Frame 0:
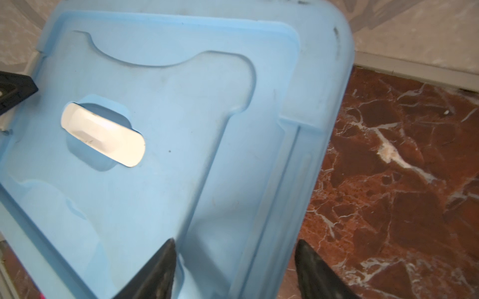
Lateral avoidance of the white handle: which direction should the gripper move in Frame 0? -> right
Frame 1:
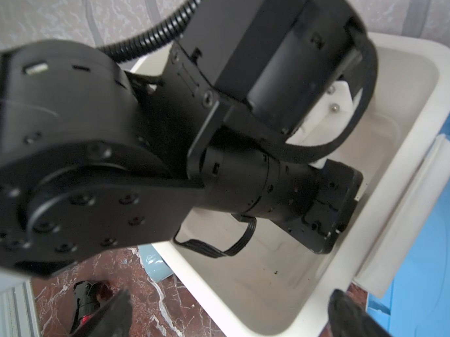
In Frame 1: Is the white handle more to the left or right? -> right
